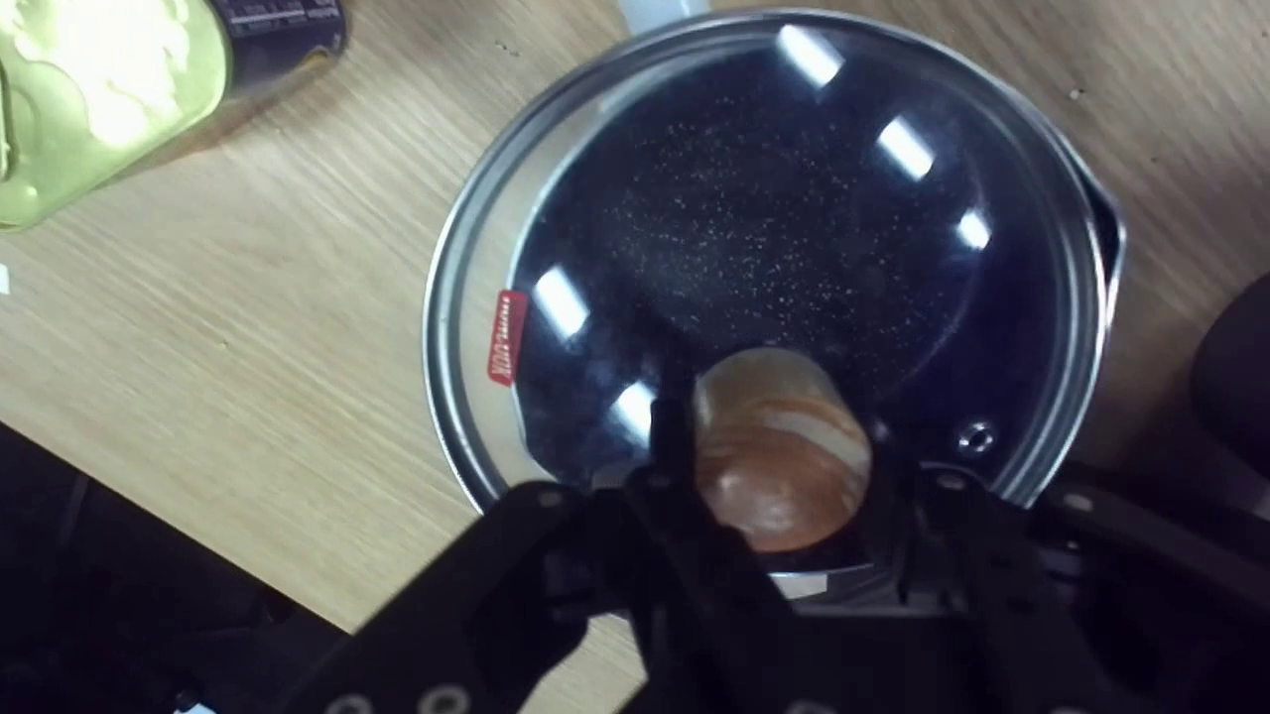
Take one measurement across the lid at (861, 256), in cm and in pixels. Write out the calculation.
Real span: about 15.5 cm
Edge pixels: (436, 260), (1094, 254)
Span in pixels = sqrt((1094 - 436)^2 + (260 - 254)^2) = 658 px
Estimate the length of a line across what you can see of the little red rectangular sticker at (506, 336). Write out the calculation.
Real span: about 2.4 cm
Edge pixels: (499, 382), (514, 290)
Span in pixels = sqrt((514 - 499)^2 + (382 - 290)^2) = 93 px
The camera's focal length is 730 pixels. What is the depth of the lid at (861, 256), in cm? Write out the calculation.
Depth = focal length * real span / span in pixels = 730 * 15.5 / 658 = 17.2 cm
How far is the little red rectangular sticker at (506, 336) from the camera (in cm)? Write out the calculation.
Depth = focal length * real span / span in pixels = 730 * 2.4 / 93 = 18.8 cm
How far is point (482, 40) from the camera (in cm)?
24.5
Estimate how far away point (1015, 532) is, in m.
0.104
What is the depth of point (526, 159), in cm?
16.9
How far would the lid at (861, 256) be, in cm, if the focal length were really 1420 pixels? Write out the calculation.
Depth = focal length * real span / span in pixels = 1420 * 15.5 / 658 = 33.4 cm
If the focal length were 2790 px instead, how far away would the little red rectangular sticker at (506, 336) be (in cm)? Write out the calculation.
Depth = focal length * real span / span in pixels = 2790 * 2.4 / 93 = 72.0 cm
